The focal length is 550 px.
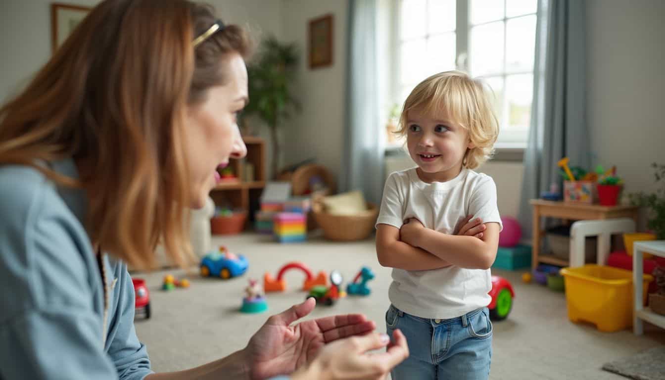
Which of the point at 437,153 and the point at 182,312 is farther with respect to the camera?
the point at 182,312

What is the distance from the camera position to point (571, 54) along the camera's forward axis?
3.16m

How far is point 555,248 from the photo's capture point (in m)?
3.12

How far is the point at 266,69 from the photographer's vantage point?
17.7 feet

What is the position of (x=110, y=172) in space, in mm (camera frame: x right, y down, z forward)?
(-277, -21, 681)

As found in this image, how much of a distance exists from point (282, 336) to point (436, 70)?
147 inches

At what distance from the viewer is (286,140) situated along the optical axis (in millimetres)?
6125

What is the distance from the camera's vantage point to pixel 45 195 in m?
0.62

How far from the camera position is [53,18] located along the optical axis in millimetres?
4930

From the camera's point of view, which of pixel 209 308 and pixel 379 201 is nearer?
pixel 209 308

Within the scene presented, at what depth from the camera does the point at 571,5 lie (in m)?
3.14

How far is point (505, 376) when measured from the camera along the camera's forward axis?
5.97 ft

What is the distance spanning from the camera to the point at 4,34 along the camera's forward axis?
481cm

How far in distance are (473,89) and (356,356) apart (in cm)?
76

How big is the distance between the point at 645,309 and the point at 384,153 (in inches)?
112

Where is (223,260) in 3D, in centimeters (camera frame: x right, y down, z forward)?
(-65, 42, 325)

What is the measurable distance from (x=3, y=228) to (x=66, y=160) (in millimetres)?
125

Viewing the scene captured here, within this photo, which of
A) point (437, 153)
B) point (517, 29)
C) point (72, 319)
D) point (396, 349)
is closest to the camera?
point (72, 319)

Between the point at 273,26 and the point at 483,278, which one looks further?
the point at 273,26

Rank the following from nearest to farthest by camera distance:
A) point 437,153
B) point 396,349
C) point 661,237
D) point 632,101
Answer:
1. point 396,349
2. point 437,153
3. point 661,237
4. point 632,101

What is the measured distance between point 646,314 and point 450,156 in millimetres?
1456

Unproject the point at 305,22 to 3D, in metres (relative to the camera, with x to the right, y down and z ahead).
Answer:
(-0.29, -1.75, 5.70)

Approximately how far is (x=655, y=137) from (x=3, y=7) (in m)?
5.14
